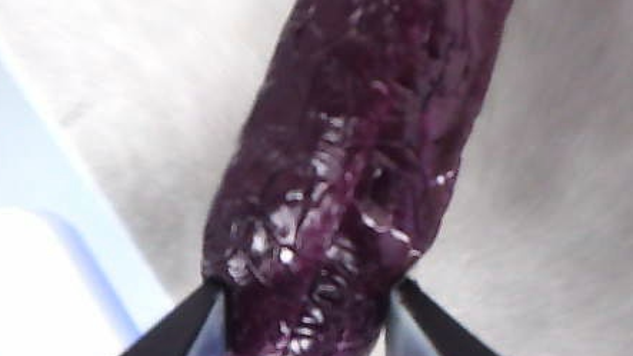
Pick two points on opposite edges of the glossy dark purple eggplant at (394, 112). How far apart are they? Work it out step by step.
Real size ≈ 4.0 cm
Edge pixels: (270, 62), (464, 141)
Apparent size = sqrt((464 - 270)^2 + (141 - 62)^2) = 209 px
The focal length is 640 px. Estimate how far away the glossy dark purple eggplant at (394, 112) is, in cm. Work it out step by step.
Distance from the camera = focal length * real size / apparent size = 640 * 4.0 / 209 = 12.2 cm
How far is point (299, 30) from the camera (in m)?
0.122
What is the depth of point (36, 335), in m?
0.280
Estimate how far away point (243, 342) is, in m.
0.118
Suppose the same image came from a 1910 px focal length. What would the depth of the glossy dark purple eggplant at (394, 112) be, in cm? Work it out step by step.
Distance from the camera = focal length * real size / apparent size = 1910 * 4.0 / 209 = 36.6 cm
